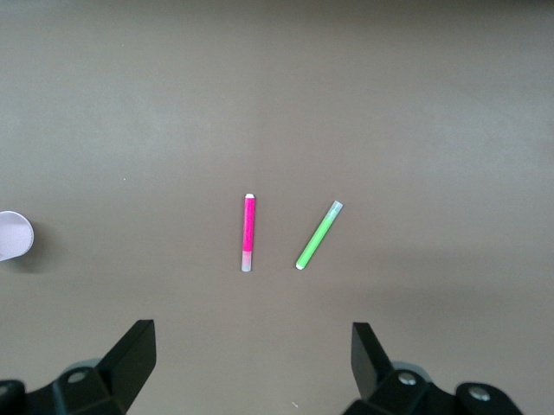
Along the gripper frame's vertical axis, how far is the pink pen at (248, 199) from where the gripper points? Answer in a sentence.

In the tool frame, the up-or-down offset from the tool line to the pink pen at (248, 199) is 3.0cm up.

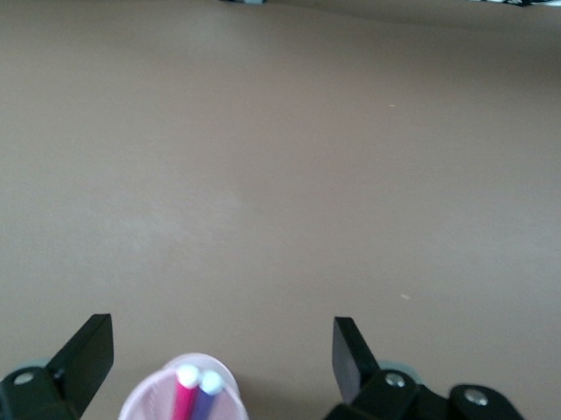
Along the gripper frame's vertical axis, how far is the pink pen at (188, 375) from where the gripper points? Answer in a sentence.

In the tool frame, the up-or-down offset from the tool line to the pink pen at (188, 375) is 7.4cm down.

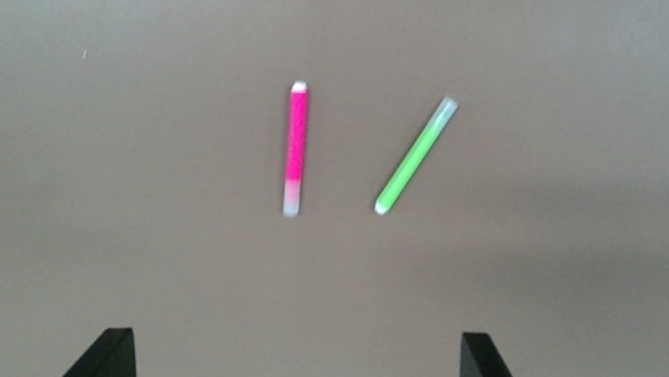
Along the gripper frame's vertical axis, how far is the green pen at (446, 109) from where the gripper points? Answer in a sentence.

In the tool frame, the up-or-down offset from the tool line to the green pen at (446, 109) is 4.9cm up.

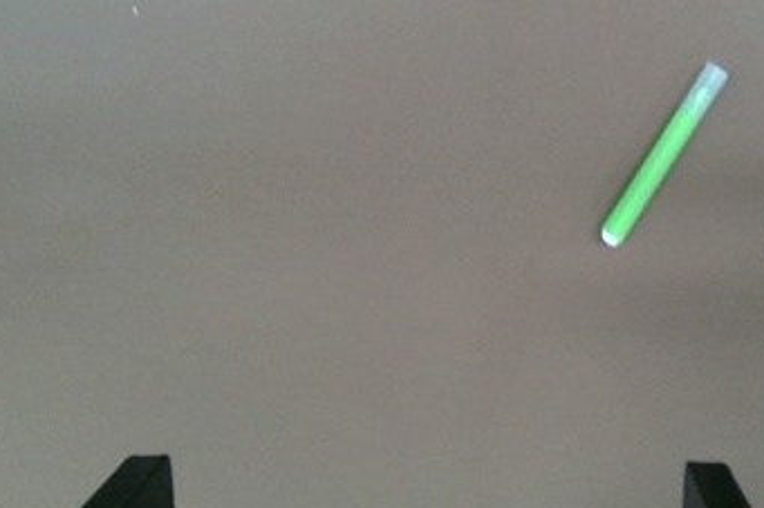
Along the gripper frame's vertical axis, how far is the green pen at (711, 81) from where the gripper points? Answer in a sentence.

In the tool frame, the up-or-down offset from the tool line to the green pen is 6.7cm up.

